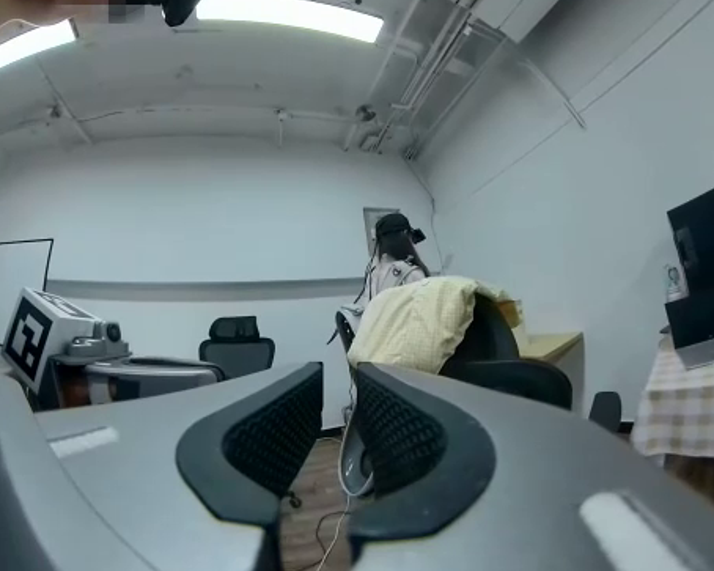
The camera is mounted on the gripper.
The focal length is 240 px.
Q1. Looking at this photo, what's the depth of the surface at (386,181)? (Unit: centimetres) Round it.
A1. Approximately 265 centimetres.

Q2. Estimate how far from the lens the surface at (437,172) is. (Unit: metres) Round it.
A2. Approximately 2.60 metres.

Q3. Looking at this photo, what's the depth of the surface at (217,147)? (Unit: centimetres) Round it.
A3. Approximately 205 centimetres.

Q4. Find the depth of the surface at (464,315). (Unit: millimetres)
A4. Approximately 369 millimetres.

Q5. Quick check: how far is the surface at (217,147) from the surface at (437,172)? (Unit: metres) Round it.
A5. Approximately 2.58 metres.

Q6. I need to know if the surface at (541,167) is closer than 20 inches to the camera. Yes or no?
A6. No.

